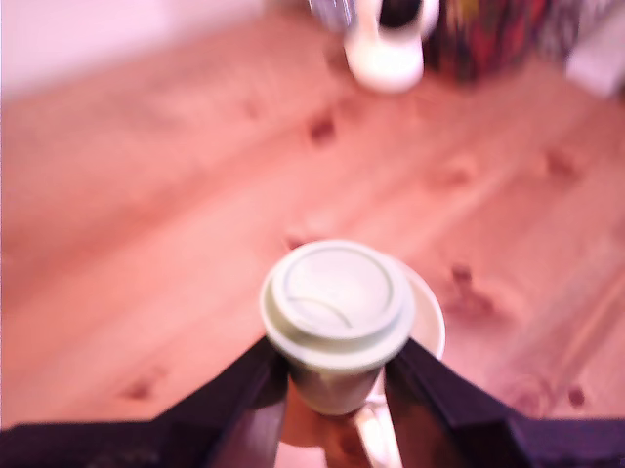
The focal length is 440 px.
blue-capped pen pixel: Not found
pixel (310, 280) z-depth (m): 0.102
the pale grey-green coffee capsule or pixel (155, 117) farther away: pixel (155, 117)
